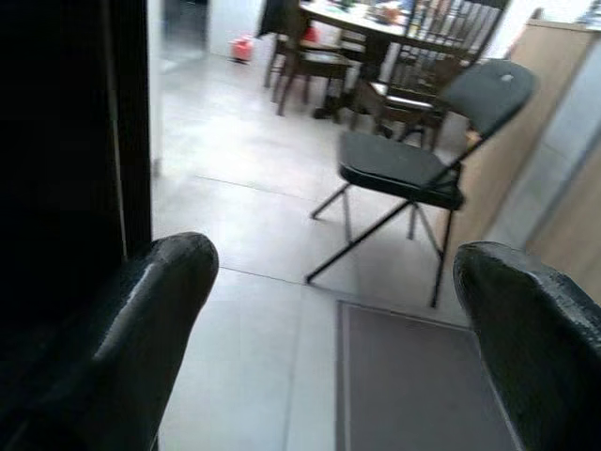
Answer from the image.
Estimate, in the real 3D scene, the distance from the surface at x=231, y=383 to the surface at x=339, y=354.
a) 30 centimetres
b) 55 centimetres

a)

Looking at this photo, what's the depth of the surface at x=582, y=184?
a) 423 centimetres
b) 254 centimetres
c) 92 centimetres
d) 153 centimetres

c)

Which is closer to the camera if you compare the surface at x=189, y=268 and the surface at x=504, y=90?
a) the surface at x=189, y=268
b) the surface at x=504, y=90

a)

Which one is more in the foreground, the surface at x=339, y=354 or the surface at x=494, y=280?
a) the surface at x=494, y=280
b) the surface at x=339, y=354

a)

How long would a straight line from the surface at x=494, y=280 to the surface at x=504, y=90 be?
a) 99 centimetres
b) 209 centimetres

a)

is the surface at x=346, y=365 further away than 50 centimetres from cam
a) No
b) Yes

b)

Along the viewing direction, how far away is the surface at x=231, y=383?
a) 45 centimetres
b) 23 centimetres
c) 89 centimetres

c)

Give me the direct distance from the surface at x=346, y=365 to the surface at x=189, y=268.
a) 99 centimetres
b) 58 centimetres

a)

